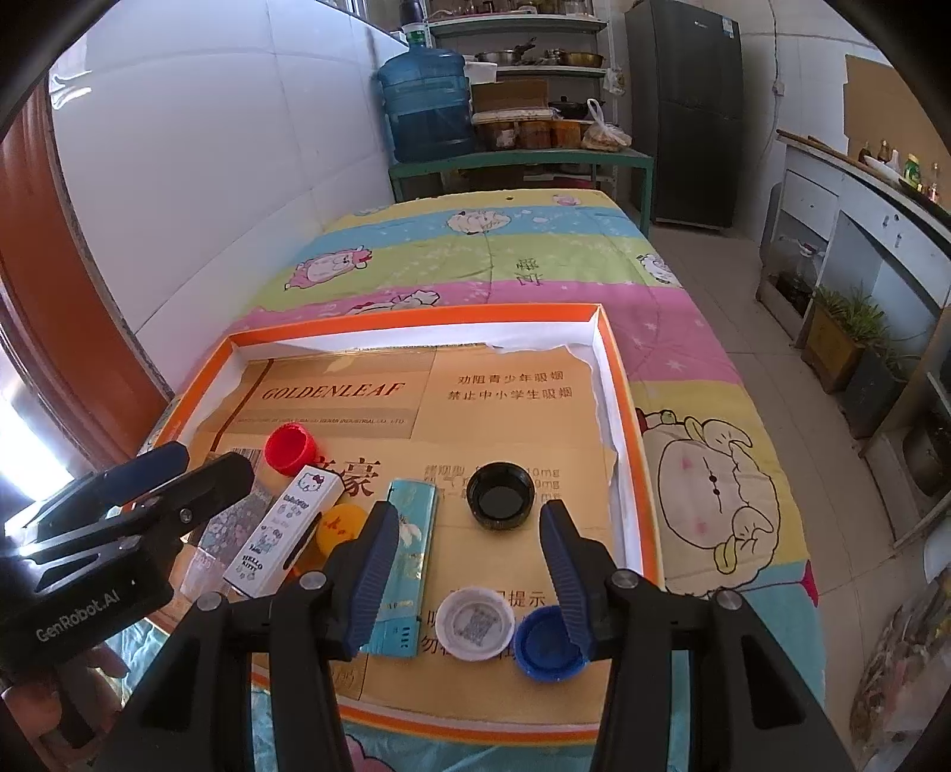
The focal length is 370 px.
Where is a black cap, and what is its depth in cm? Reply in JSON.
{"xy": [500, 494], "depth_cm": 16.1}
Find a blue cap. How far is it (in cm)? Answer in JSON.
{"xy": [547, 649], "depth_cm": 11.5}
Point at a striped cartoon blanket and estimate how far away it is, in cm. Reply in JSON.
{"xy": [512, 262], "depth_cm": 34.2}
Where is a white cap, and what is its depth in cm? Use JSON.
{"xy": [474, 622], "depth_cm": 12.9}
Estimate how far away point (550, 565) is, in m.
0.101
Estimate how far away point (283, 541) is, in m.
0.140
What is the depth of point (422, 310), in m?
0.234
